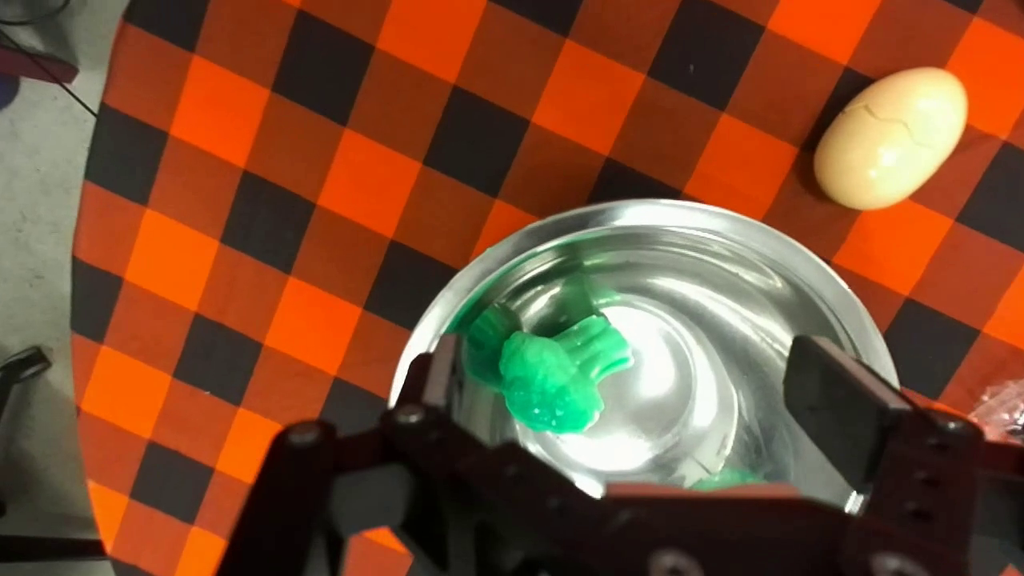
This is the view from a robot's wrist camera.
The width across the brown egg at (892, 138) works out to 0.046 m.
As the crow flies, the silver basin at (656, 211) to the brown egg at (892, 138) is 0.112 m.
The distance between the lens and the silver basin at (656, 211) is 0.210 m.
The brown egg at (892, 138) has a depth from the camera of 0.239 m.
